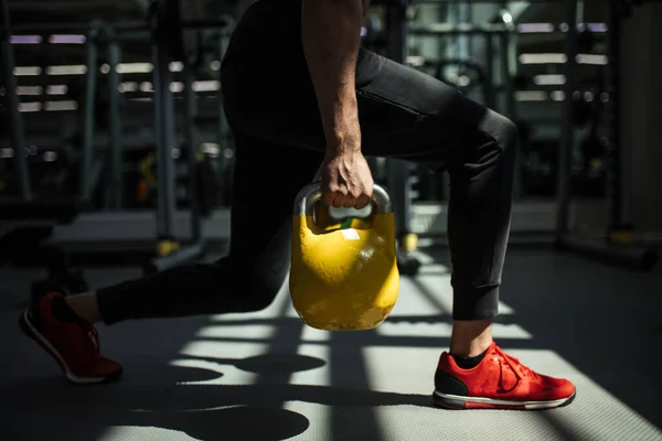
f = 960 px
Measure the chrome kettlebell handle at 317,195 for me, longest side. 18 cm
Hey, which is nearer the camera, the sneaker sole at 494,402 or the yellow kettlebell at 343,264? the yellow kettlebell
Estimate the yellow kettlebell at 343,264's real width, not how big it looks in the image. 19 cm
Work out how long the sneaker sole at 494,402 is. 30 cm
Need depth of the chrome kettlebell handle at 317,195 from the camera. 180 cm
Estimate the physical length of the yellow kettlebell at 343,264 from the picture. 28 cm
